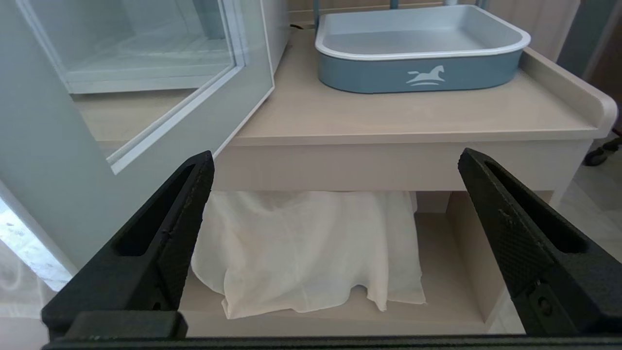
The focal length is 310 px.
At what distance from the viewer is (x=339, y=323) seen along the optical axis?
72.5 cm

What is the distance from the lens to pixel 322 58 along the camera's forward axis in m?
0.524

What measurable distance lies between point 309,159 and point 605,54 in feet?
5.320

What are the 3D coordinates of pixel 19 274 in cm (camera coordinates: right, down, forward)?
(-75.0, 25.7, 79.9)

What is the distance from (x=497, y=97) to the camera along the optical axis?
0.471 meters

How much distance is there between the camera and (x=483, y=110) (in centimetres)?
44.2

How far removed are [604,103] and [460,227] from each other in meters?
0.503

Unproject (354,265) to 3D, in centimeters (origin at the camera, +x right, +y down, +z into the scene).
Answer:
(9.1, 20.4, 70.8)

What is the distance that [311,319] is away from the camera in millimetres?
743

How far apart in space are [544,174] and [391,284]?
1.371 ft

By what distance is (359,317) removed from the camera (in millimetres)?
732

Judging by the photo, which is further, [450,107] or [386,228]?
[386,228]

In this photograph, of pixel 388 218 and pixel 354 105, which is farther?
pixel 388 218

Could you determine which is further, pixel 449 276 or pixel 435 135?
pixel 449 276

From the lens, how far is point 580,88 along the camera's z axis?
419 mm

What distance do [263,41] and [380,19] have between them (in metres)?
0.402

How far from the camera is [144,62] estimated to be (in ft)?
1.798

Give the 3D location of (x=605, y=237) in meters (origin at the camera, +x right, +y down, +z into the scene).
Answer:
(1.230, 0.272, 1.330)

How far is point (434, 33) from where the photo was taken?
0.729m

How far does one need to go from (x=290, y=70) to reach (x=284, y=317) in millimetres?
557

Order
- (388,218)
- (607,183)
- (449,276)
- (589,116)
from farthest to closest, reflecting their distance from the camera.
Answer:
(607,183), (449,276), (388,218), (589,116)

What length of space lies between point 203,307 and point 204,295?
0.031 meters

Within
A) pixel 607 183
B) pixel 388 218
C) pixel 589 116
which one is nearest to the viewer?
pixel 589 116
